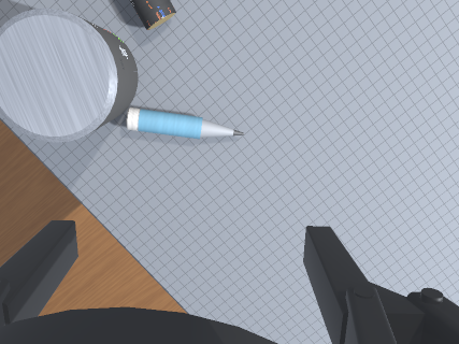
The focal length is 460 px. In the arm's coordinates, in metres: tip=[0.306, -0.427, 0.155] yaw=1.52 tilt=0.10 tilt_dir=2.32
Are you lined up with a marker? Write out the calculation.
Marker: at (175, 125)
Spot straight below the gripper: (191, 138)
Error right in the image ≈ -0.013 m
Error up in the image ≈ 0.013 m
Image right, in the arm's axes = (cos(yaw), sin(yaw)) = (cos(1.52), sin(1.52)) = (0.051, 0.999)
Image up, in the arm's axes = (-sin(yaw), cos(yaw)) = (-0.999, 0.051)
Move = error right * image right + error up * image up = -0.013 * (0.051, 0.999) + 0.013 * (-0.999, 0.051) = (-0.014, -0.012) m
Target = tip + move = (0.306, -0.427) + (-0.014, -0.012) = (0.292, -0.439) m
Length of the move = sqrt((-0.014)^2 + (-0.012)^2) = 0.018 m
Lined up (within 0.02 m)? 0.018 < 0.02, so yes
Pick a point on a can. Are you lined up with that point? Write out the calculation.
Can: at (58, 74)
Spot straight below the gripper: (191, 138)
Error right in the image ≈ -0.075 m
Error up in the image ≈ 0.051 m
Image right, in the arm's axes = (cos(yaw), sin(yaw)) = (cos(1.52), sin(1.52)) = (0.051, 0.999)
Image up, in the arm's axes = (-sin(yaw), cos(yaw)) = (-0.999, 0.051)
Move = error right * image right + error up * image up = -0.075 * (0.051, 0.999) + 0.051 * (-0.999, 0.051) = (-0.055, -0.072) m
Target = tip + move = (0.306, -0.427) + (-0.055, -0.072) = (0.251, -0.499) m
Length of the move = sqrt((-0.055)^2 + (-0.072)^2) = 0.091 m
Lined up (within 0.02 m)? 0.091 >= 0.02, so no
